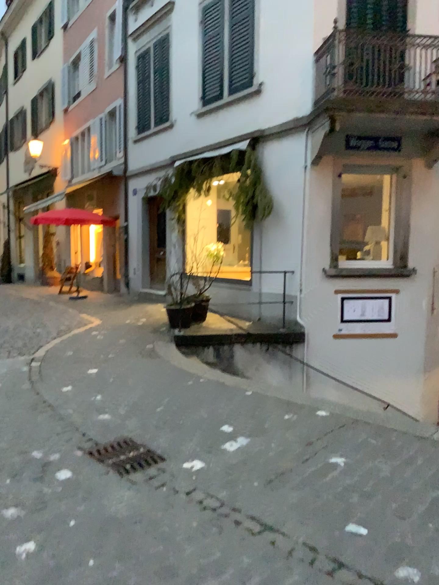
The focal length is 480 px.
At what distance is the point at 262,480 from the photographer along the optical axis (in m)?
2.92

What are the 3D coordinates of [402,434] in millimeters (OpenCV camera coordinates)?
(1329, 1071, 3500)

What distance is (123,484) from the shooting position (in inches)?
114

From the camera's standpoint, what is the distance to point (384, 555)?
222 centimetres

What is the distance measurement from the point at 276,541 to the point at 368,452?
45.3 inches

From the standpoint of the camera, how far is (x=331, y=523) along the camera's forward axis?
2.46m

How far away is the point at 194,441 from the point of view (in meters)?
3.50

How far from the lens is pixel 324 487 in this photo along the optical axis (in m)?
2.81

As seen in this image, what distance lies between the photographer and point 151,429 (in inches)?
146

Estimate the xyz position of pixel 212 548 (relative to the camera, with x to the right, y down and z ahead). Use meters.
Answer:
(-0.03, 1.23, 2.28)

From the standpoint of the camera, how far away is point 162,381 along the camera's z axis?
475cm

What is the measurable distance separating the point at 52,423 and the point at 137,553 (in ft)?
6.06

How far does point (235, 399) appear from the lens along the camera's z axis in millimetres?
4270

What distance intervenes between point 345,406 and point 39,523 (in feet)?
8.44

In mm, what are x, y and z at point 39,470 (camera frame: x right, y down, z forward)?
(-1120, 1152, 3018)
